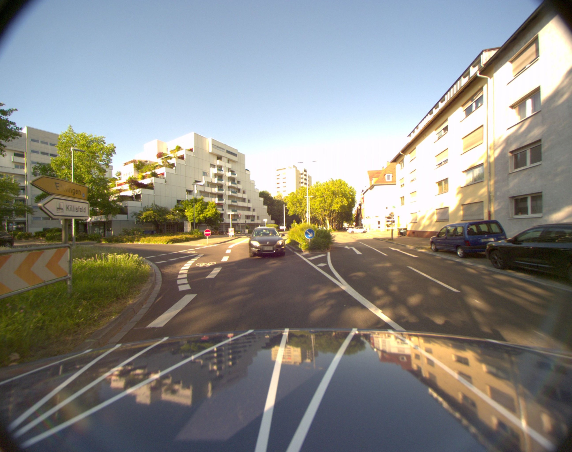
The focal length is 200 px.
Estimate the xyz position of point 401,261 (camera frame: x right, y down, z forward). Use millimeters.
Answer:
(5429, 1564, 9491)

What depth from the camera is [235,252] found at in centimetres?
1274

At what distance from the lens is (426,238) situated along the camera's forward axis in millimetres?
23048

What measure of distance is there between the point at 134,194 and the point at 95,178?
7.42 meters

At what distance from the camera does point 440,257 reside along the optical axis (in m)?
11.0

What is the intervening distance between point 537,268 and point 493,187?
10737 mm

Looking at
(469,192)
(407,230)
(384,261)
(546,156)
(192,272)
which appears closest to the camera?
(192,272)

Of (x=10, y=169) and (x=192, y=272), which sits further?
(x=10, y=169)

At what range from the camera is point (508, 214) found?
487 inches

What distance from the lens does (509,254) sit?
22.0 feet

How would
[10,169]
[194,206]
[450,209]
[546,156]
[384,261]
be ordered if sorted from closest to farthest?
[384,261], [546,156], [450,209], [194,206], [10,169]

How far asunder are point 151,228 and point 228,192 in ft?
75.5

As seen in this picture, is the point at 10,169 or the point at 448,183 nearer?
the point at 448,183

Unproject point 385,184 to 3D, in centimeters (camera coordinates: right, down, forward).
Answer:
(2348, -1042, 4793)

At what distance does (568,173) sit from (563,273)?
788cm

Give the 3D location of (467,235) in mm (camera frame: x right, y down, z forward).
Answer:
(8444, 347, 9418)

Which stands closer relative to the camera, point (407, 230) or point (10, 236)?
point (10, 236)

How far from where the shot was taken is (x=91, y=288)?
175 inches

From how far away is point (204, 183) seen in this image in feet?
173

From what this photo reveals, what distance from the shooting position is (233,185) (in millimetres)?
60179

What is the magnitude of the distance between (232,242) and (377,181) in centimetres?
4103

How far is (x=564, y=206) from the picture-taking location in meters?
9.37

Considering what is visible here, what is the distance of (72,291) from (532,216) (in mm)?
19339
